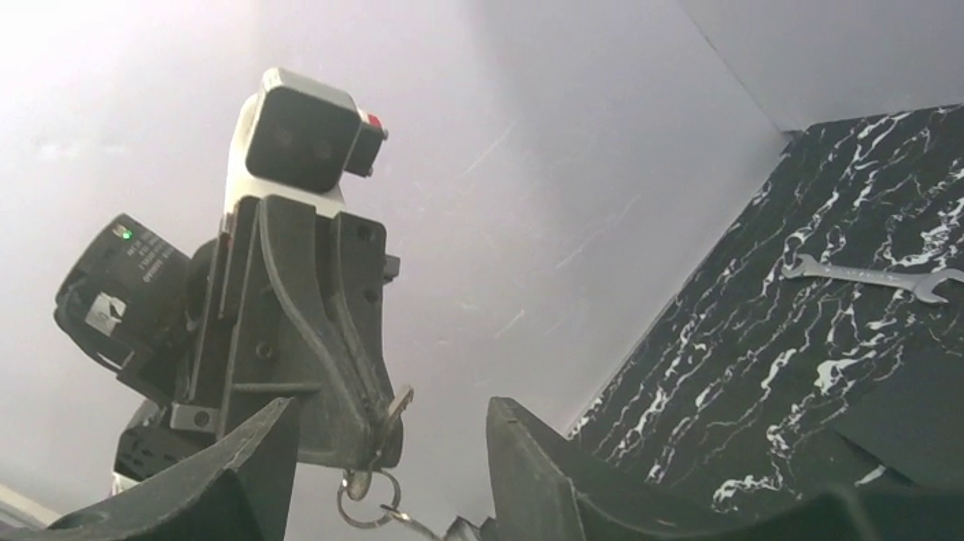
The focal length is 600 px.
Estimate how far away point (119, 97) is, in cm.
65.7
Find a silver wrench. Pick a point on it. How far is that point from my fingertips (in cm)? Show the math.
Where the fingertips would meet: at (368, 405), depth ~ 14.9 cm
Silver wrench: at (918, 284), depth ~ 55.3 cm
Ahead = object depth - fingertip depth = 55.3 - 14.9 = 40.4 cm
Right of the fingertips ~ 49.5 cm
Down from the fingertips ~ -6.5 cm
Straight-line distance = sqrt(ahead**2 + right**2 + down**2) = sqrt(40.4**2 + 49.5**2 + (-6.5)**2) = 64.2 cm
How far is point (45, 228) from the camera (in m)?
0.666
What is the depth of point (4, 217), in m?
0.654
